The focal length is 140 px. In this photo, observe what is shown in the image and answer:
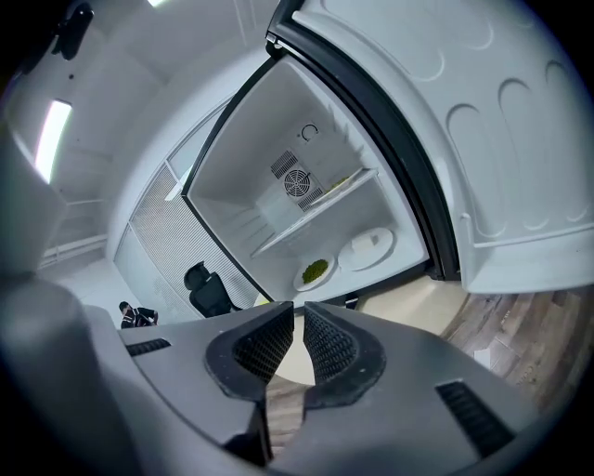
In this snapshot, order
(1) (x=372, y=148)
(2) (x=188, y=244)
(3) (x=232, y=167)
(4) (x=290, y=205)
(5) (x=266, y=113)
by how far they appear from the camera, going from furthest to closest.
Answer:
(2) (x=188, y=244) → (4) (x=290, y=205) → (3) (x=232, y=167) → (5) (x=266, y=113) → (1) (x=372, y=148)

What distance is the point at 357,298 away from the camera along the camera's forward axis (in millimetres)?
282

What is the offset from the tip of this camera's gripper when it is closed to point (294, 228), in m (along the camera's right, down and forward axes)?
(0.000, -0.068, 0.190)

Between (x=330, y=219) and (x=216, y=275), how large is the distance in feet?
4.33

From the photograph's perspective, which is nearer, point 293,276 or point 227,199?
point 227,199

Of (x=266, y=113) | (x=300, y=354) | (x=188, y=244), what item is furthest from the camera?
(x=188, y=244)

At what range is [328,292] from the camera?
320mm

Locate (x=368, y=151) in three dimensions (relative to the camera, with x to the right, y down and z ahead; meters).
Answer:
(0.104, -0.125, 0.179)

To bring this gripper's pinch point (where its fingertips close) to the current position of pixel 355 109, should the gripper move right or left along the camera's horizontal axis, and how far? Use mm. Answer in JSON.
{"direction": "right", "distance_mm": 71}

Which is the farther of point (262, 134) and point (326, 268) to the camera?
point (326, 268)

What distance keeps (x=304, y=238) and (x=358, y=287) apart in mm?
266

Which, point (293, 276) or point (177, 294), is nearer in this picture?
point (293, 276)

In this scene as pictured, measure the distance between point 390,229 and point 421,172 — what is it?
0.784ft

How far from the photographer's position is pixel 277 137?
1.165 ft

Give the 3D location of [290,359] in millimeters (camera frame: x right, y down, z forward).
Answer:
(-19, 293, 267)

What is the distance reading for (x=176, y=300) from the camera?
4.995ft

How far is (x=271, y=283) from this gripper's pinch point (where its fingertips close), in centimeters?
30.0

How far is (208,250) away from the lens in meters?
1.39

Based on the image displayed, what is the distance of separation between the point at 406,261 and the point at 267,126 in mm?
418

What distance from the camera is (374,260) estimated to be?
0.28 m

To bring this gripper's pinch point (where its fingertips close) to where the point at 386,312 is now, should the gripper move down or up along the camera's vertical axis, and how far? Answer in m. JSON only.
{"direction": "down", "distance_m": 0.097}

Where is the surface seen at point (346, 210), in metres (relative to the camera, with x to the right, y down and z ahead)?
(0.147, -0.074, 0.410)

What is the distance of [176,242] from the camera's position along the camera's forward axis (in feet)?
4.51

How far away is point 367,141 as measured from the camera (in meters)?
0.16

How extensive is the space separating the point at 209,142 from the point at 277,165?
224 mm

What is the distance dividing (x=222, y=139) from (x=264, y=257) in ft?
1.05

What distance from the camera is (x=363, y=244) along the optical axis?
337mm
